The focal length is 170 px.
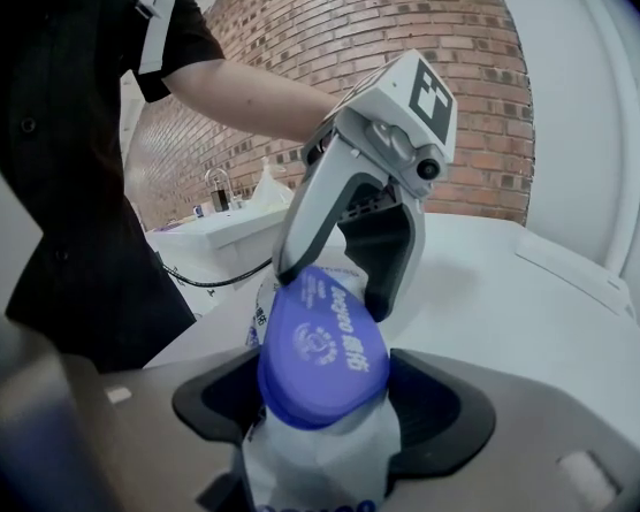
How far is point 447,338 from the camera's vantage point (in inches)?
4.85

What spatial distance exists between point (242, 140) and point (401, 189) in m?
1.017

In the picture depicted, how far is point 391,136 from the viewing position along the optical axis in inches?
4.03

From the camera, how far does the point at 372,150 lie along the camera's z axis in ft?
0.353

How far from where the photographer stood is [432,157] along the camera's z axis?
10.5 centimetres

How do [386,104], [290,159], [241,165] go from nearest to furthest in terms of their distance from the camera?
[386,104]
[290,159]
[241,165]

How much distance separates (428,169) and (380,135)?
0.152 ft

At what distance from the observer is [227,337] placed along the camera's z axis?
150 millimetres

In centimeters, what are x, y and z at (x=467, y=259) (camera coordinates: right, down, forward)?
(24.0, 0.4, 22.9)

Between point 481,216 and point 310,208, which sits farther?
point 481,216

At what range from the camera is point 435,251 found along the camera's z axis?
269 mm

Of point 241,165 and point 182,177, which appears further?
point 182,177

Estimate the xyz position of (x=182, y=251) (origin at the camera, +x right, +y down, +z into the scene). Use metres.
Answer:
(-0.468, -0.019, 0.511)

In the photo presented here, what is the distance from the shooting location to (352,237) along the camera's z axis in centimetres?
19.6

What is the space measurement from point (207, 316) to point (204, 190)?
1.377m

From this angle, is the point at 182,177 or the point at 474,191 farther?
the point at 182,177

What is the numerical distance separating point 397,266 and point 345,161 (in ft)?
0.292

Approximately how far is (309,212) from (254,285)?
6.66 inches

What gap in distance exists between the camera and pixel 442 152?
109 millimetres

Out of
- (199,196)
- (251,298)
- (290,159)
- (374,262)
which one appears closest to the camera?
(374,262)

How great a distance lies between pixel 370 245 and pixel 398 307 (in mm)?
73

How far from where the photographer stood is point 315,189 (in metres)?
0.096

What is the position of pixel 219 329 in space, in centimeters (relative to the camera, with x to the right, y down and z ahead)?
(-10.6, 7.6, 16.0)
